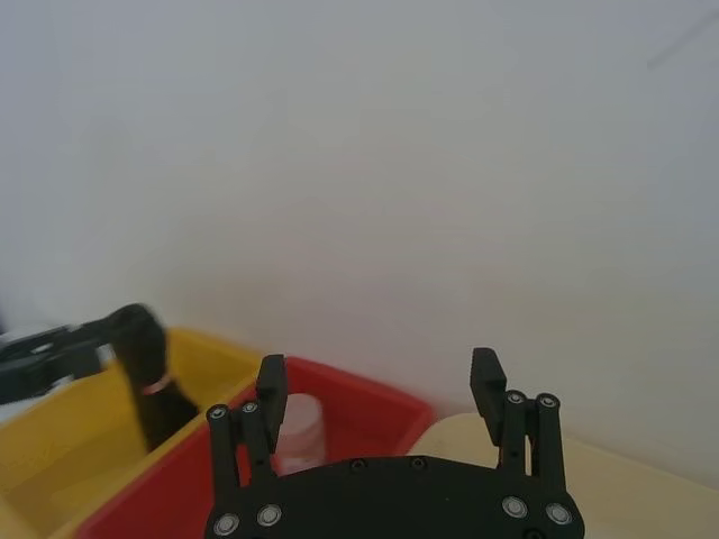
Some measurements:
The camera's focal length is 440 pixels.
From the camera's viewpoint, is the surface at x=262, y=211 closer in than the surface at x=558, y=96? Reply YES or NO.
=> NO.
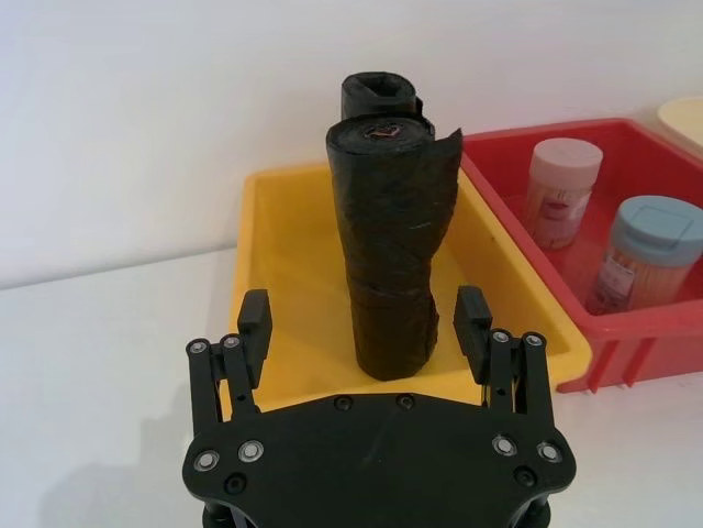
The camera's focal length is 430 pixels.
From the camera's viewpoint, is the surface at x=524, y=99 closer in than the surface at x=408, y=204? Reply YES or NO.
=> NO.
